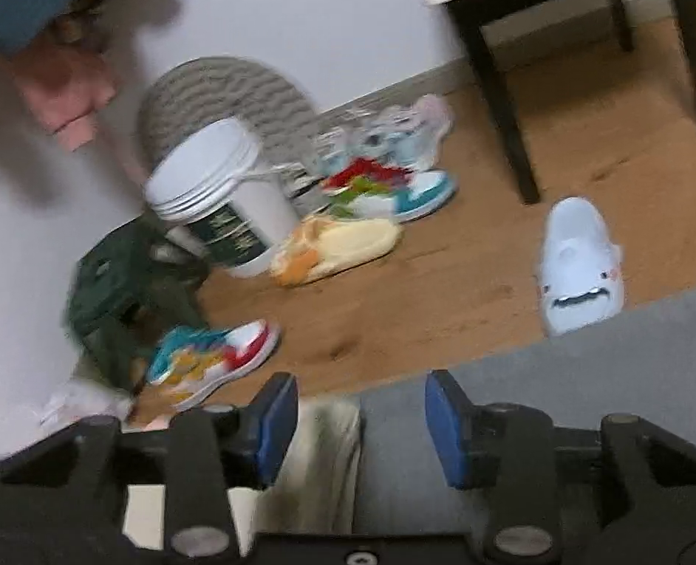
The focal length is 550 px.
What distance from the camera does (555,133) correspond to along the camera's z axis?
3.133 feet

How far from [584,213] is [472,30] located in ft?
1.011

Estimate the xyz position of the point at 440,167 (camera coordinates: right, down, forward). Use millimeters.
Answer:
(183, -228, 1058)

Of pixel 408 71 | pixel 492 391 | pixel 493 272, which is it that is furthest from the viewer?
pixel 408 71

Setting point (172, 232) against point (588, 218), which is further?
point (172, 232)

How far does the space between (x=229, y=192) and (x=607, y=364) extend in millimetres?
919

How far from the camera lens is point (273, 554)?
0.181ft

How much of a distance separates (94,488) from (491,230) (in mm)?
873

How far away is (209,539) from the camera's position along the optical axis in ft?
0.190

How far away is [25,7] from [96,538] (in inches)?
39.85

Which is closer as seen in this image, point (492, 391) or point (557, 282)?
point (492, 391)

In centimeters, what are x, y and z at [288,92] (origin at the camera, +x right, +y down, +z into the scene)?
(-14.8, -46.4, 128.3)

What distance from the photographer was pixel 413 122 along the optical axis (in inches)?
42.81

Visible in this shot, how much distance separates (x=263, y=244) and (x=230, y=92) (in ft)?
1.492

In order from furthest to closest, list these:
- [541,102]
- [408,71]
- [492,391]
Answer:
[408,71] > [541,102] > [492,391]

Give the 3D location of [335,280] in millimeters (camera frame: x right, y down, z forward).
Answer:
(-24, -4, 998)

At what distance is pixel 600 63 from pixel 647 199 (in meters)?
0.438

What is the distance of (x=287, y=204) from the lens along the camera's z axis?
112.0cm

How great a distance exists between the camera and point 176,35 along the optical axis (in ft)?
3.849

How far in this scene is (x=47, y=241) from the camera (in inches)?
45.53

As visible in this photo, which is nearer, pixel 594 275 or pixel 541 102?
pixel 594 275

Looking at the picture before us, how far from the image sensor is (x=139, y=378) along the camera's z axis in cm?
104.7

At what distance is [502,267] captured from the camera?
2.713 ft
